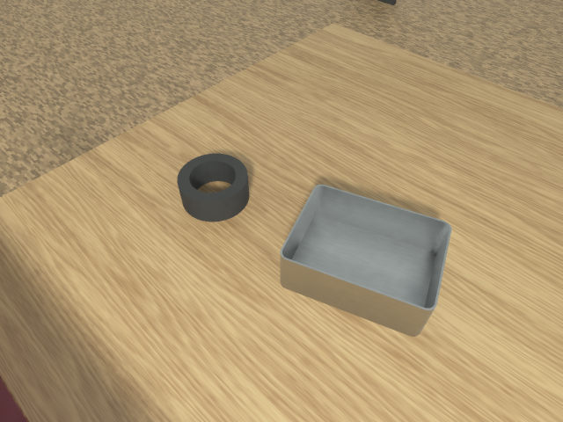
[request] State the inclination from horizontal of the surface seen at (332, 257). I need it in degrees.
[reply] 0 deg
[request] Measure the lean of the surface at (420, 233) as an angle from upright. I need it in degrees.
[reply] 0 deg
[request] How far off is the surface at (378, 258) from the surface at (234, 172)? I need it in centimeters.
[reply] 27.3 cm
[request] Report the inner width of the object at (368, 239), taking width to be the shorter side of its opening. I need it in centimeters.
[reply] 14.6 cm
